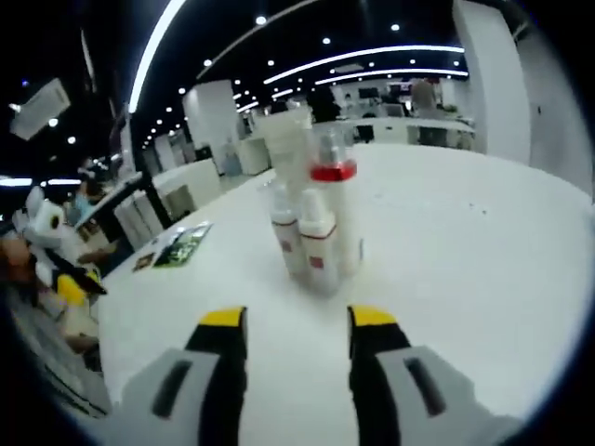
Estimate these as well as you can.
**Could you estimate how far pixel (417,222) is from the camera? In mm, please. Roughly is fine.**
270 mm

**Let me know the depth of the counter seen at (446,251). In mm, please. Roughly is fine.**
202 mm

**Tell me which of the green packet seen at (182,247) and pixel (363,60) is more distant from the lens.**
pixel (363,60)

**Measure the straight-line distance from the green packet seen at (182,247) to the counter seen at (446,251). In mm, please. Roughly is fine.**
471 mm

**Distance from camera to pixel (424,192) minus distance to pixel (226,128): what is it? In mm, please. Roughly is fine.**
-3724 mm

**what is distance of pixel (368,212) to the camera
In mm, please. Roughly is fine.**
330 mm

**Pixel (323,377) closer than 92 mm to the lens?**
no

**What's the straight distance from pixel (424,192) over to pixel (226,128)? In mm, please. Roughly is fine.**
4739 mm

